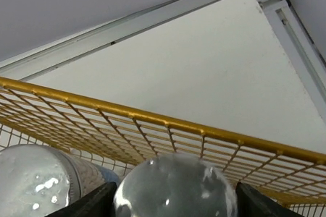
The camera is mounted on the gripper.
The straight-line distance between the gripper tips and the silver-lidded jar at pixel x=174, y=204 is 1.5 inches.
